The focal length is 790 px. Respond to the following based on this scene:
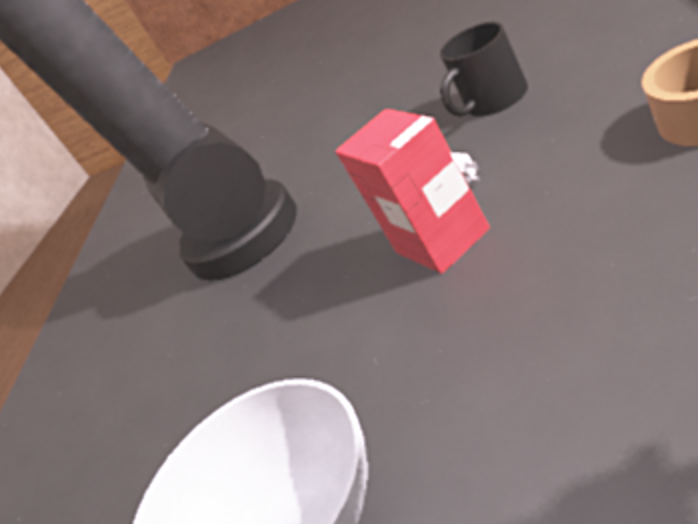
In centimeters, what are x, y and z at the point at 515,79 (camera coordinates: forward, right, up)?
(83.3, 18.1, 19.9)

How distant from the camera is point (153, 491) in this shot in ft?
1.852

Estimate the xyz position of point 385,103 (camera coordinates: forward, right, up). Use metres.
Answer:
(1.011, 0.047, 0.208)

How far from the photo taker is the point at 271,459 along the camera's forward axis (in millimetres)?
594

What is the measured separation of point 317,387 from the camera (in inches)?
21.97

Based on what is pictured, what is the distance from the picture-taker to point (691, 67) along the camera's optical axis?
67.7cm

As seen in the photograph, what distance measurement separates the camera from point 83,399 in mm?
825

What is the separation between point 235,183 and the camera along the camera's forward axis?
0.822m

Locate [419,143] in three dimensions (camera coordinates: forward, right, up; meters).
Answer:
(0.633, 0.057, 0.097)

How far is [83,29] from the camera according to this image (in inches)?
28.73

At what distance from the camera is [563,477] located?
0.480m

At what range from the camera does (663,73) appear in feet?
2.206
